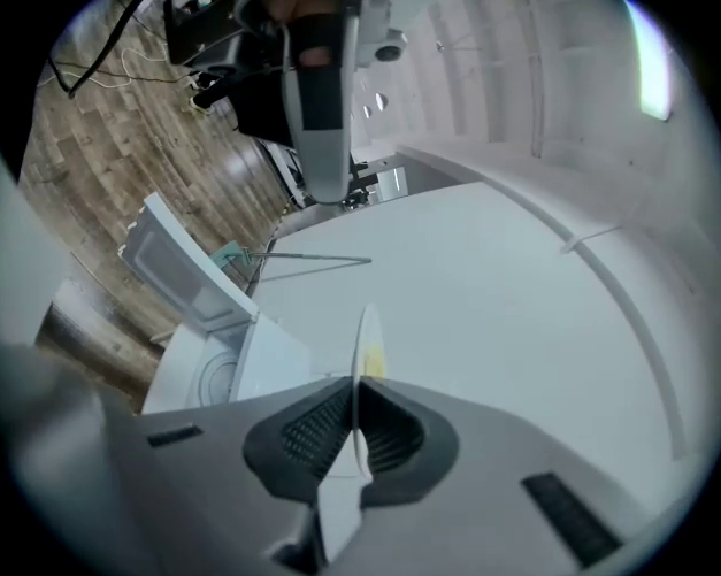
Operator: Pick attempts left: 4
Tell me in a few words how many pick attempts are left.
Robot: 4 pick attempts
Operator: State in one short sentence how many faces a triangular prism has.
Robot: A triangular prism has five faces.
Operator: The point at (x=326, y=305) or the point at (x=296, y=269): which one is nearer the camera?
Robot: Comparing the point at (x=326, y=305) and the point at (x=296, y=269), the smaller distance from the camera belongs to the point at (x=326, y=305).
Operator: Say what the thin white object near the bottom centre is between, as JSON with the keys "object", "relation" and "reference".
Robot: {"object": "thin white object", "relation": "between", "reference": "dark gripper fingers"}
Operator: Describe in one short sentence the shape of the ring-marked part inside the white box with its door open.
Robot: It is round.
Operator: Does the point at (x=416, y=361) lie beyond 78 cm of the camera? (Y/N)
Robot: N.
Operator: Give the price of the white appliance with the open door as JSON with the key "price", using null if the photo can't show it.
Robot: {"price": null}
Operator: how far away is the point at (x=269, y=309) from the camera in this shot
Robot: Looking through the camera, the point at (x=269, y=309) is about 91.2 cm away.
Operator: farther from camera: the point at (x=490, y=174) than the turntable located at (x=216, y=378)? (Y/N)
Robot: Y.
